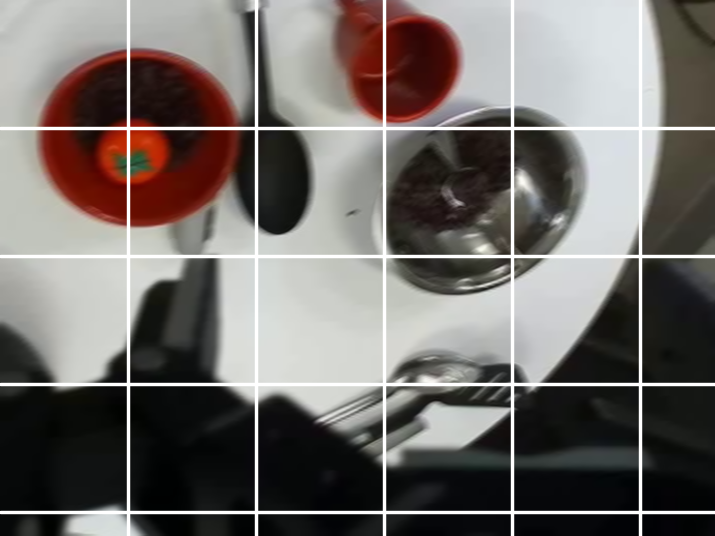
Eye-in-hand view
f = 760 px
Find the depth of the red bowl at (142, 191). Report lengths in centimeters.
about 67.4 centimeters
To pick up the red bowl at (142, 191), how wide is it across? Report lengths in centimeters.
about 16.5 centimeters
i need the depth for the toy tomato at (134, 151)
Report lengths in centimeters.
about 64.7 centimeters
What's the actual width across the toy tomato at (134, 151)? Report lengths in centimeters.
about 6.1 centimeters
